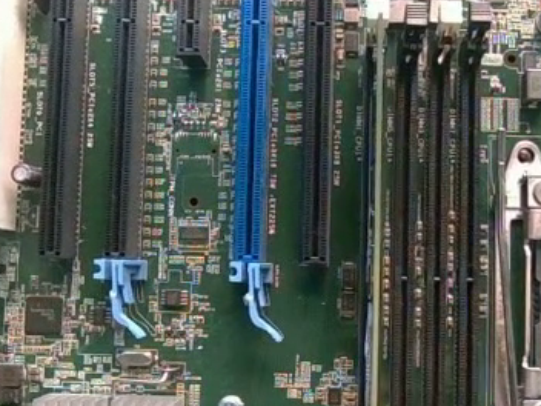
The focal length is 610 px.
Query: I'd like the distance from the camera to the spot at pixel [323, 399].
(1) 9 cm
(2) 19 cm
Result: (2) 19 cm
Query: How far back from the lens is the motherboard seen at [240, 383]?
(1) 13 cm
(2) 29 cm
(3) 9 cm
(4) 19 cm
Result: (4) 19 cm
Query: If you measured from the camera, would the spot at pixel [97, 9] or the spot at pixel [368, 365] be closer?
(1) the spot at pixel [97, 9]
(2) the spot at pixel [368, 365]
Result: (2) the spot at pixel [368, 365]
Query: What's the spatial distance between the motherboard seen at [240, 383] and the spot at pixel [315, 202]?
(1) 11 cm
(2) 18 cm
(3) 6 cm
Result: (3) 6 cm
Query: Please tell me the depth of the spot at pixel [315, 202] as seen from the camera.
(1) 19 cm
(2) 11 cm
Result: (1) 19 cm
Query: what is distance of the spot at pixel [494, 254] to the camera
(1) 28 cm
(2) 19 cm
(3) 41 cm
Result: (2) 19 cm
